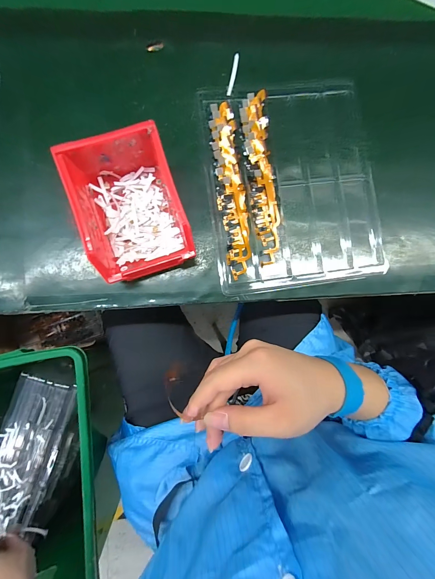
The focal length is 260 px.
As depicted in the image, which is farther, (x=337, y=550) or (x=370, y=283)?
(x=370, y=283)

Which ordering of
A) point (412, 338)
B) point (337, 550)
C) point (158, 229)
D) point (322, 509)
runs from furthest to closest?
point (412, 338)
point (158, 229)
point (322, 509)
point (337, 550)

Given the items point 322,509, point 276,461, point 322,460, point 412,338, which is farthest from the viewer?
point 412,338

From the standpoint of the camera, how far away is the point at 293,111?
0.36 metres

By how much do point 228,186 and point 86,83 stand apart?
22.9 cm

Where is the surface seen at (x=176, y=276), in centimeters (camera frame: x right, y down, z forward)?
(-5.2, -1.7, 33.2)

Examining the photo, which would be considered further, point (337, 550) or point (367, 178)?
point (367, 178)

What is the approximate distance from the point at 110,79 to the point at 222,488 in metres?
0.51

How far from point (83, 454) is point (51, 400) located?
121 mm

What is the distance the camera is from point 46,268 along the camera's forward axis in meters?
0.32

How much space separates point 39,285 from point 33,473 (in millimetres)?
390

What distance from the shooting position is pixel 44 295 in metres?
0.32

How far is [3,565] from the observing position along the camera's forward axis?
0.31 meters

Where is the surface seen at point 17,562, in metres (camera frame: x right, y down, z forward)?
(-0.243, 0.332, 0.318)

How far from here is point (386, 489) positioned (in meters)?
0.20

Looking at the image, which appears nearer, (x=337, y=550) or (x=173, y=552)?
(x=337, y=550)

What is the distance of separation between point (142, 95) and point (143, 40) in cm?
7.6

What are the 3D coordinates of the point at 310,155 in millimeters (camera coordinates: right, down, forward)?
(126, -182, 356)

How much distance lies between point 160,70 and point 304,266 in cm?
32.7

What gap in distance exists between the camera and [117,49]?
0.35 metres

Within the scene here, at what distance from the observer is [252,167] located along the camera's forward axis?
34.3 cm

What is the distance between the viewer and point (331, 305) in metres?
1.09

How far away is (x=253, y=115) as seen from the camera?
0.35 metres
